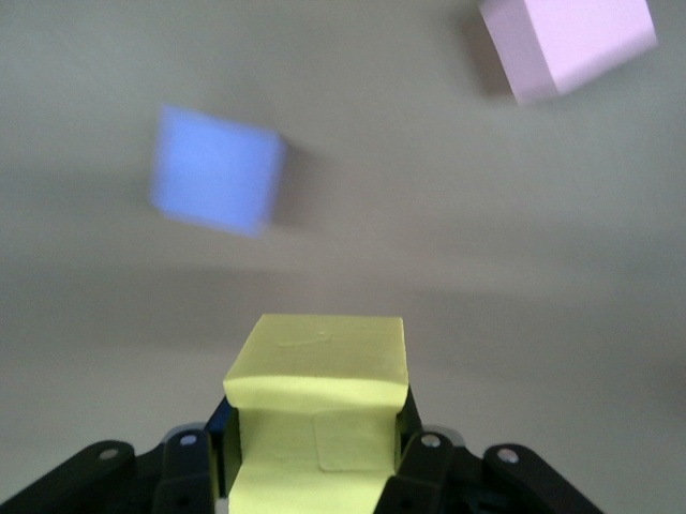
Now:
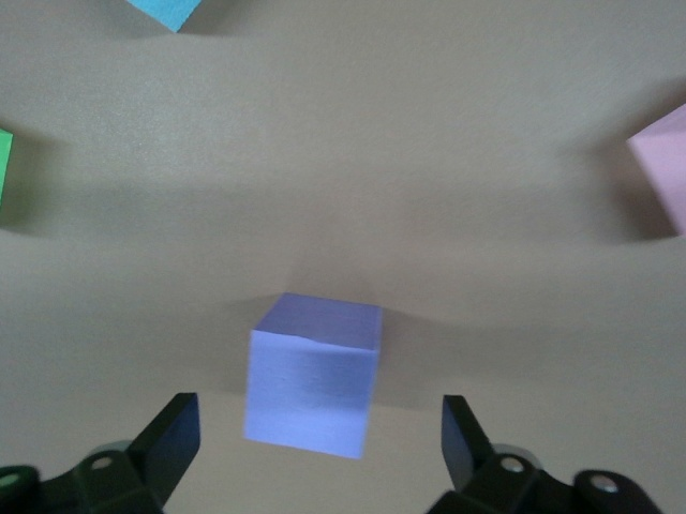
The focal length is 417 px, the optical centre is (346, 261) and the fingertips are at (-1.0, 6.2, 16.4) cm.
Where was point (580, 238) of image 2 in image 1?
[441, 87]
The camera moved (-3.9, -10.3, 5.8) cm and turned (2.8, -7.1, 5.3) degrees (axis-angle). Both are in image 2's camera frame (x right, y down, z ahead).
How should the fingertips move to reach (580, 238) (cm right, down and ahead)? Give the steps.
In image 1: (441, 87)
Lens distortion: small
With the camera's turn undone = (441, 87) rotated by (-2.8, 7.1, -5.3) degrees = (479, 95)
Shift in y = 95 - 238 = -143 px
Pixels from centre = 95 - 261 = -166 px
Depth = (focal length * move down - pixels from centre * move ahead) / shift = (417 * (-10.3) - (-166) * 5.8) / (-143) = (-4295.1 - (-962.8)) / (-143) = -3332.3 / (-143) = 23.3 cm
Right of the camera: about 13.2 cm
Down from the camera: about -1.3 cm
Offset = (right, down, depth) - fingertips = (13.2, -1.3, 23.3) - (-1.0, 6.2, 16.4) = (14.2, -7.5, 6.9) cm
If I closed now, would that point be between the fingertips? no
